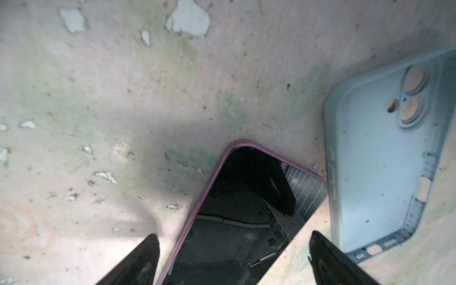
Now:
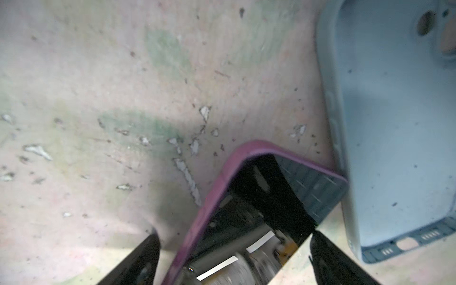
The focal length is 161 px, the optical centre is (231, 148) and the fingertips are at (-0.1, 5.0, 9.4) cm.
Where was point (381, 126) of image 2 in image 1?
[362, 168]
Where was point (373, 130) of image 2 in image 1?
[358, 170]
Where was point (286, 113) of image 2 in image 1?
[307, 154]
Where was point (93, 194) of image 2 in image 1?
[144, 212]
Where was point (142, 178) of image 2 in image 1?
[190, 199]
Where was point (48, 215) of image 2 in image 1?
[99, 230]
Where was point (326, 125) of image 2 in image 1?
[326, 168]
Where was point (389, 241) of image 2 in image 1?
[361, 248]
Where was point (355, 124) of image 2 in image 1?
[345, 166]
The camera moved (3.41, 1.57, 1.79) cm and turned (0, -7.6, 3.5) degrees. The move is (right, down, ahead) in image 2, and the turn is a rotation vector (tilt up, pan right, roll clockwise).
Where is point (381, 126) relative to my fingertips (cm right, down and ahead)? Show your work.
In image 1: (362, 168)
Lens distortion: small, but non-square pixels can throw off triangulation
Estimated depth ≈ 8.2 cm
Right of the camera = (x - centre x) * depth / focal length = (381 - 231) * 8.2 / 161 = 7.6 cm
Down from the camera = (y - centre y) * depth / focal length = (126 - 148) * 8.2 / 161 = -1.1 cm
Offset = (right, down, depth) - fingertips = (7.6, -1.1, 8.2) - (-0.1, 5.0, 9.4) = (7.7, -6.1, -1.2) cm
Would closing now pinch that exact spot? no
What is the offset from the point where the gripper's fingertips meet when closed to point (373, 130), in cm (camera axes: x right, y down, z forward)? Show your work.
In image 1: (358, 170)
Lens distortion: small, but non-square pixels can throw off triangulation
Estimated depth ≈ 8.3 cm
Right of the camera = (x - centre x) * depth / focal length = (373 - 231) * 8.3 / 161 = 7.3 cm
Down from the camera = (y - centre y) * depth / focal length = (130 - 148) * 8.3 / 161 = -0.9 cm
Offset = (right, down, depth) - fingertips = (7.3, -0.9, 8.3) - (-0.1, 5.0, 9.4) = (7.4, -5.9, -1.1) cm
Would closing now pinch that exact spot? no
